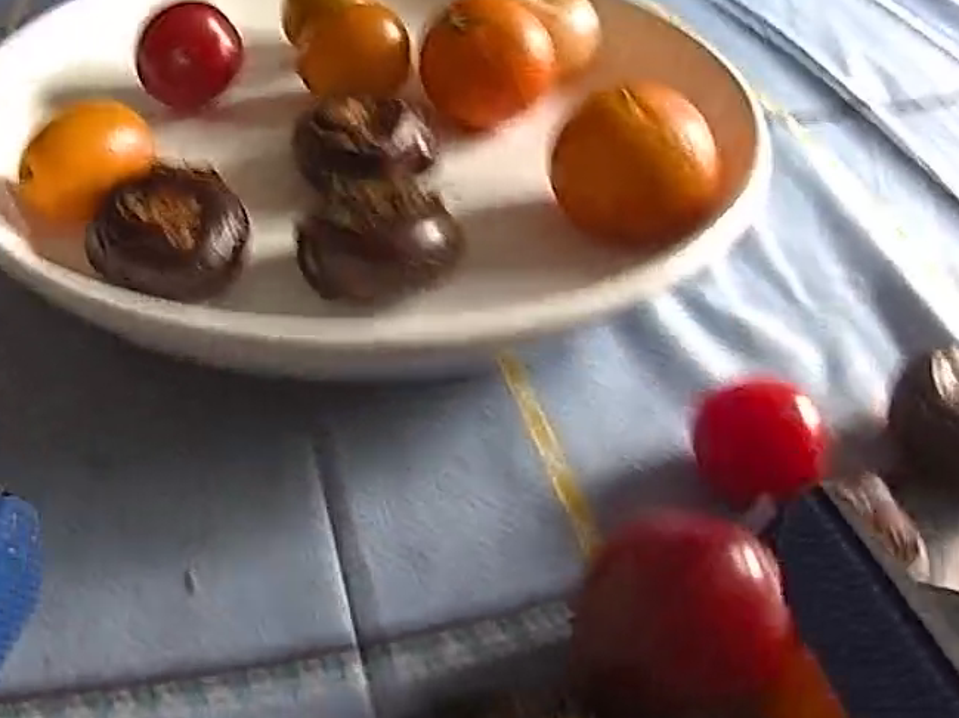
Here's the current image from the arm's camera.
<question>How wide do my fingers need to spread to hold the small orange fruit at pixel (639, 175) in millimeters? Format: JSON</question>
<answer>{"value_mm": 47}</answer>
<question>which is nearer, the red tomato at pixel (186, 55) or the plate at pixel (532, 275)
Format: JSON</question>
<answer>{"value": "plate"}</answer>
<question>the red tomato at pixel (186, 55) how wide
[millimeters] Format: JSON</question>
<answer>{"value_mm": 36}</answer>
